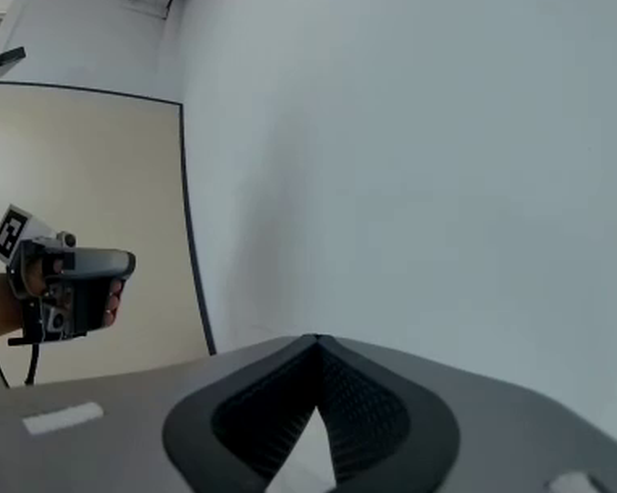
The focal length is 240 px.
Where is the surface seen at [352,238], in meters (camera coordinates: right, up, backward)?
(0.069, 0.012, -0.374)

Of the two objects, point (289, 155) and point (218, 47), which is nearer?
point (289, 155)

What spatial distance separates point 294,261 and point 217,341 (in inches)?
21.28

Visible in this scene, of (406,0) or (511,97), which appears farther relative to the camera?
(406,0)

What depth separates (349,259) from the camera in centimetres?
38.3

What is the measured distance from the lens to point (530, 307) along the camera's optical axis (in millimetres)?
209

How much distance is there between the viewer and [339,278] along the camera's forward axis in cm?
40.0

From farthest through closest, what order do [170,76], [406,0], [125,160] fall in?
[170,76] > [125,160] > [406,0]

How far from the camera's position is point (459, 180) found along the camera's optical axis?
0.824ft

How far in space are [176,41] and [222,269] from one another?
1343 mm

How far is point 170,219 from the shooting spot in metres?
0.845

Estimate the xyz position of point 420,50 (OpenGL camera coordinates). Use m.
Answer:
(0.151, 0.266, -0.251)

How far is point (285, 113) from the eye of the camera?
45.7 cm

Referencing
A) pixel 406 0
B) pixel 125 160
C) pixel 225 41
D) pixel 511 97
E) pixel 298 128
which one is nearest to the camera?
pixel 511 97

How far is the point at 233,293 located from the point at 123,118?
0.806 m

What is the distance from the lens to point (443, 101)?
0.808ft

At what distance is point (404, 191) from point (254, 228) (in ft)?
1.202

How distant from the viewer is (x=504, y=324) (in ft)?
0.757

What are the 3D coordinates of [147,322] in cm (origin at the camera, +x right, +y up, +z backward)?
(-52.8, -25.7, -72.8)

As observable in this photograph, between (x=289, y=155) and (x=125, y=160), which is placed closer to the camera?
(x=289, y=155)

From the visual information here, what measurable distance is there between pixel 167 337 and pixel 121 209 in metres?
0.456

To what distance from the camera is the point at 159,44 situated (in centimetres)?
112.6

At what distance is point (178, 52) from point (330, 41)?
3.838ft
